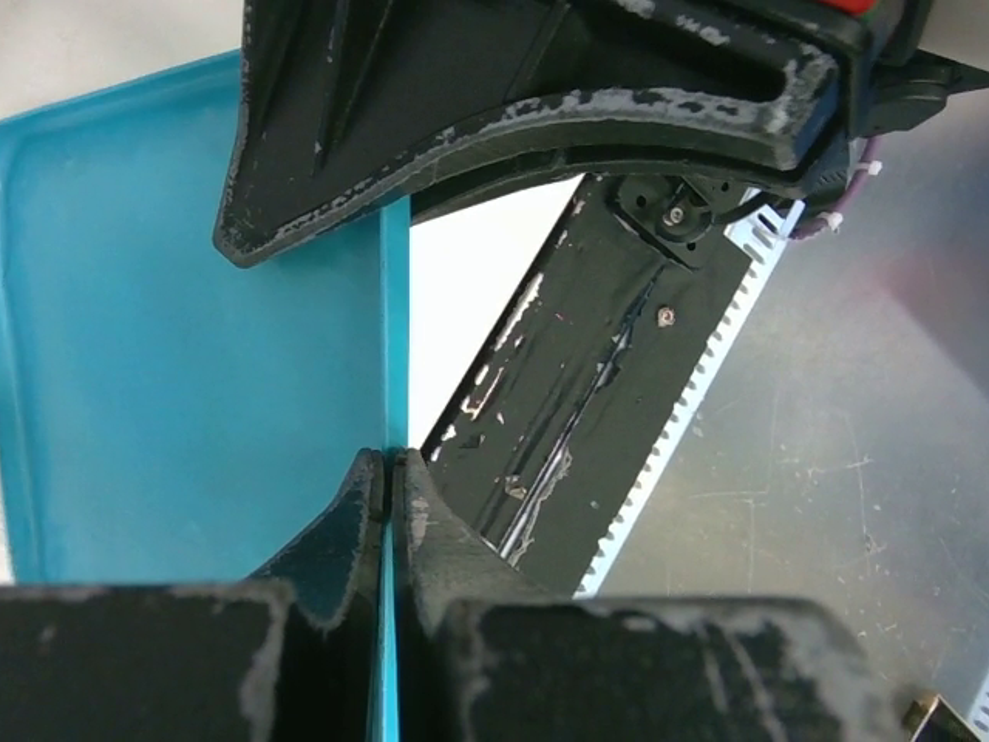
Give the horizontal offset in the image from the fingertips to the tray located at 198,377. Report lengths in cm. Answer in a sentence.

Measured sideways from the fingers, the position of the tray located at 198,377 is 5.3 centimetres left.

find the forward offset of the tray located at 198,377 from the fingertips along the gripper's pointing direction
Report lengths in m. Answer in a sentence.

The forward distance from the fingertips along the gripper's pointing direction to the tray located at 198,377 is 0.035 metres.

